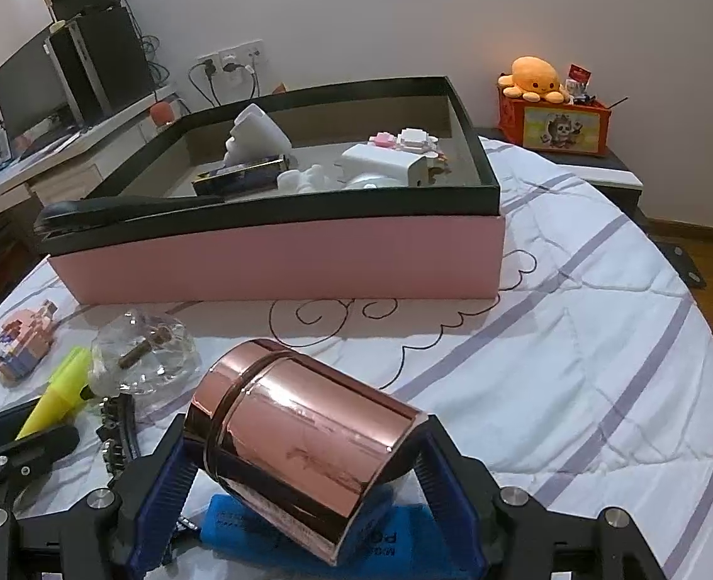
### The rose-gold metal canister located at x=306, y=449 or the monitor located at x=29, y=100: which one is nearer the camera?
The rose-gold metal canister.

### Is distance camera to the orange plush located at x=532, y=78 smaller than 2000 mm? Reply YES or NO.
YES.

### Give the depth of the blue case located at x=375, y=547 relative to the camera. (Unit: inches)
3.7 in.

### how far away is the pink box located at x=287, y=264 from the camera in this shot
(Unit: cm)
18.4 cm.

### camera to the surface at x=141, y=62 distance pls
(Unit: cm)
99.6 cm.

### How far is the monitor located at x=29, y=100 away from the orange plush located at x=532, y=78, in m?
1.751 m.

